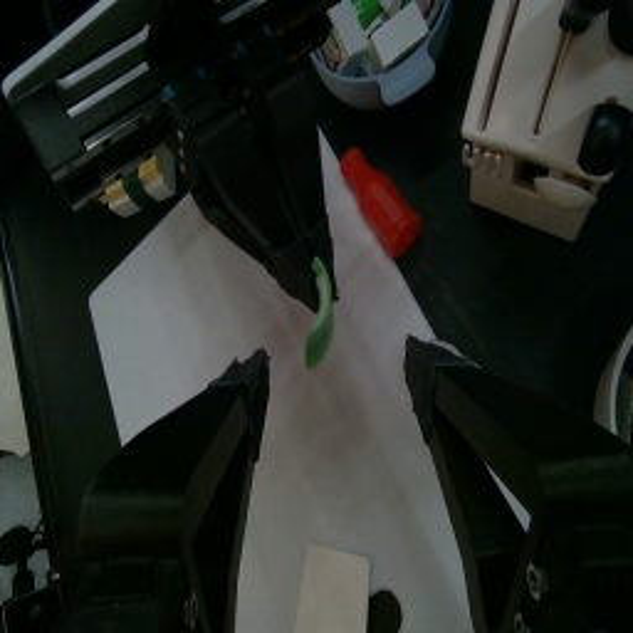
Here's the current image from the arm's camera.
I'd like the distance from the camera to the surface at (463,174). In cm, please. Return JSON.
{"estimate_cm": 28.0}
How much more depth does the surface at (330,199) have than the surface at (579,404), in cm? Return JSON.
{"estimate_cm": 7.8}
Tell me the distance from the viewpoint to the surface at (288,307). In cm, please. Return JSON.
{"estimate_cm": 29.8}
In the actual world, the surface at (288,307) is how far from the surface at (330,199), in cm? Return JSON.
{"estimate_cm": 7.2}
